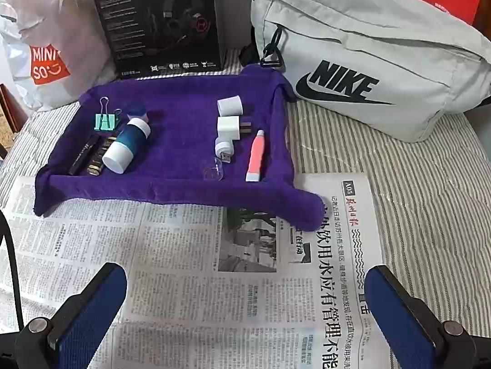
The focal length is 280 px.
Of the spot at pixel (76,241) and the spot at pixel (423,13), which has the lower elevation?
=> spot at pixel (76,241)
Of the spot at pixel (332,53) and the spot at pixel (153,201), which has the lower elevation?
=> spot at pixel (153,201)
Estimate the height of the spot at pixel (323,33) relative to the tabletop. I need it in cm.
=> 12.0
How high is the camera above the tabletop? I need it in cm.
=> 27.8
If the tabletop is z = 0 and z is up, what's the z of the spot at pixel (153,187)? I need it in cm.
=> 3.3
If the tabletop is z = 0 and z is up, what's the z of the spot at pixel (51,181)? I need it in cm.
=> 3.4
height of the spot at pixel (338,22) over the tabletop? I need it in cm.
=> 13.4
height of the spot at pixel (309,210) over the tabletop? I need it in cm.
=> 2.6
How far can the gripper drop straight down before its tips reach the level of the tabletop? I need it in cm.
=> 15.1
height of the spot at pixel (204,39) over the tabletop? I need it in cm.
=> 7.0
